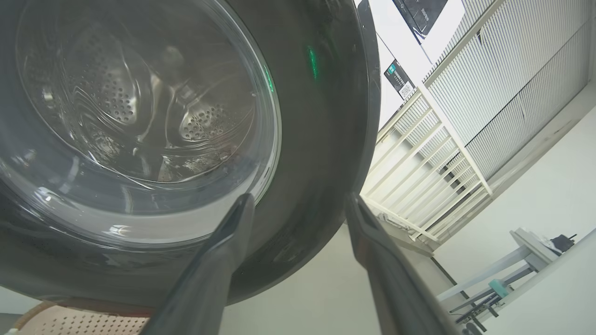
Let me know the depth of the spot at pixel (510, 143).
213.5 cm.

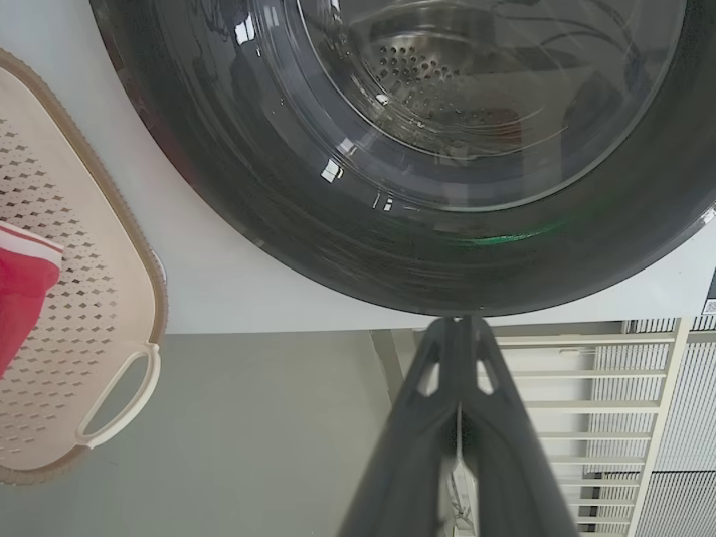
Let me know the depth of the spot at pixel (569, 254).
40.6 cm.

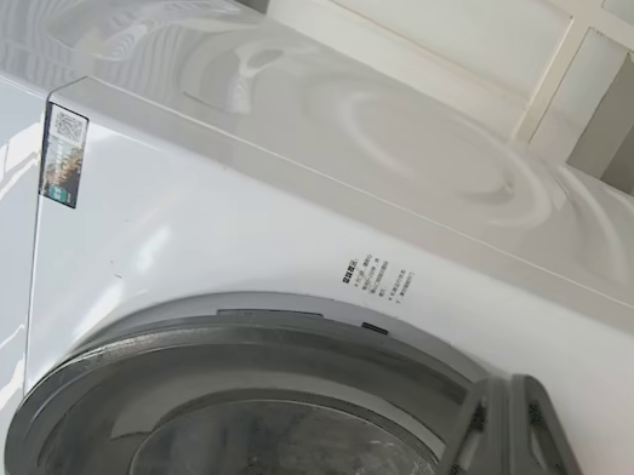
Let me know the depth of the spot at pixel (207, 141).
46.2 cm.

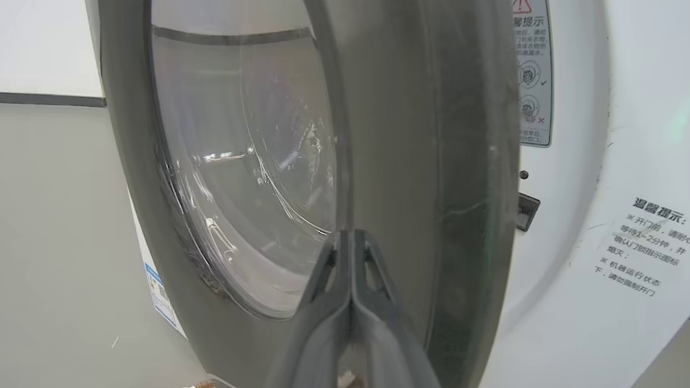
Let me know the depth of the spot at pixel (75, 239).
85.3 cm.

